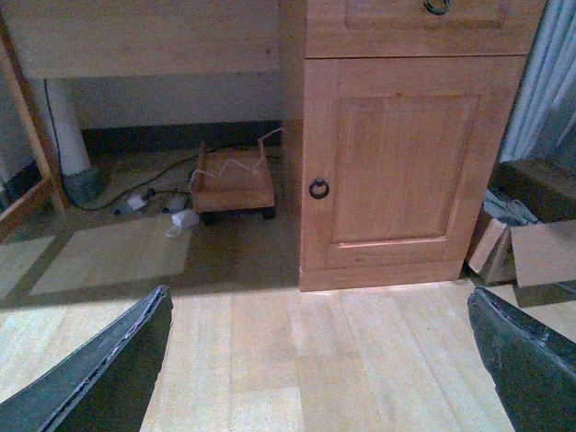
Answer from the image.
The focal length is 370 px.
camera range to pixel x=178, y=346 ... 76 centimeters
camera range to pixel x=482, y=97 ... 70 centimeters
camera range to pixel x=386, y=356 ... 74 centimeters
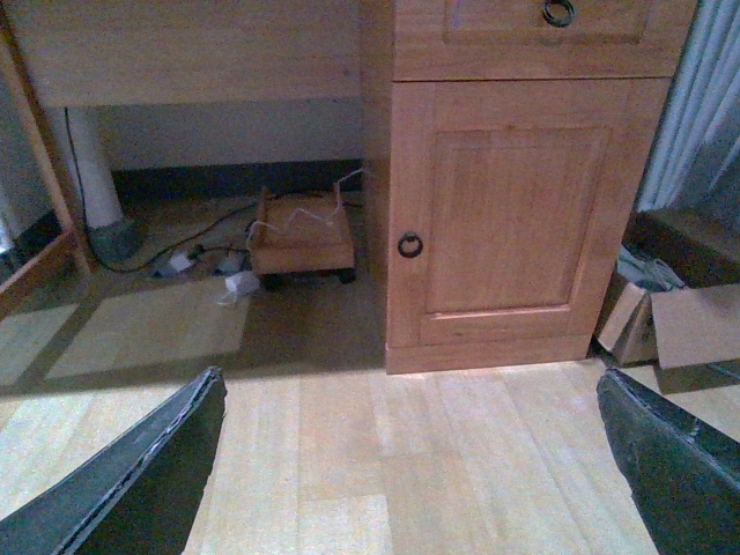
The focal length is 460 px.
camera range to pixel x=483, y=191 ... 72 centimeters
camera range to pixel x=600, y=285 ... 82 centimeters
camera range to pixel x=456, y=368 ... 87 centimeters
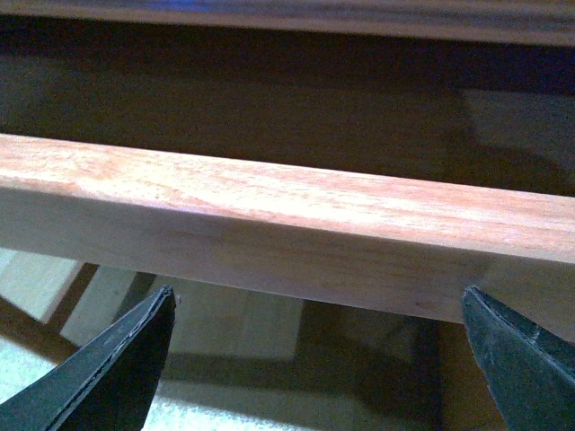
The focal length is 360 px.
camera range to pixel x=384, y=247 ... 10 centimeters
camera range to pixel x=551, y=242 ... 9 centimeters
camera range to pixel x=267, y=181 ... 11 centimeters
